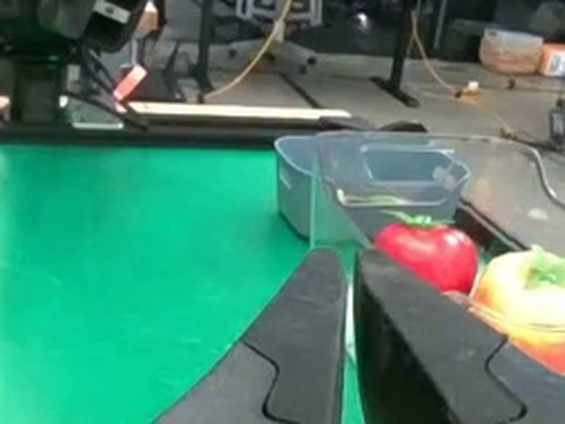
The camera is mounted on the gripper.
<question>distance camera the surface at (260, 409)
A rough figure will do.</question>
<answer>About 6 cm.</answer>
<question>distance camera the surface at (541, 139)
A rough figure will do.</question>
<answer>About 377 cm.</answer>
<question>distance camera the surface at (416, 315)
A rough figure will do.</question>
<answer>About 8 cm.</answer>
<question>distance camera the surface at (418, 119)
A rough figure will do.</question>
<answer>About 381 cm.</answer>
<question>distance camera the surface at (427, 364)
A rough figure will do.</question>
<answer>About 7 cm.</answer>
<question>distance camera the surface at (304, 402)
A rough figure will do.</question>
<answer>About 6 cm.</answer>
